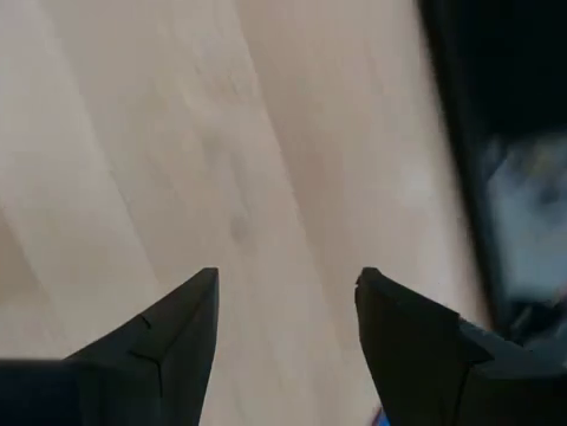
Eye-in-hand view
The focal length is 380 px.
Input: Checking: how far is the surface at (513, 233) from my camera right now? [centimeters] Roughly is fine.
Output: 35 cm
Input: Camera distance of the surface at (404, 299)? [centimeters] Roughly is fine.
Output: 9 cm
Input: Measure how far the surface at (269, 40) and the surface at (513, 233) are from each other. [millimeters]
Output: 274 mm
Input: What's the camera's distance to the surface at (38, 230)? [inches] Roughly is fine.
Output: 6 in
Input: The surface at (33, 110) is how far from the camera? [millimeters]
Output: 150 mm
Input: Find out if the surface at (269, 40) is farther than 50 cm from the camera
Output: no
